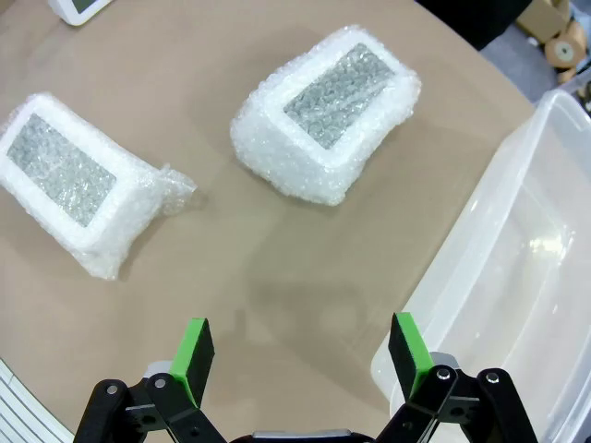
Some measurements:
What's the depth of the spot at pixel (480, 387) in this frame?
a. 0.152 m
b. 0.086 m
b
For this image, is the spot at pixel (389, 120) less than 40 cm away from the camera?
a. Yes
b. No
a
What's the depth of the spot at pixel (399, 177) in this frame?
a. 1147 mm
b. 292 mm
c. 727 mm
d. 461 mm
b
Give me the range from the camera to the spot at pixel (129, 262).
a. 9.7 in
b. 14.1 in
a
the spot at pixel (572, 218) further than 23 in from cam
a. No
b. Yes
a
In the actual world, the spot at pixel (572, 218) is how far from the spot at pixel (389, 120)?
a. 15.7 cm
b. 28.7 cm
b
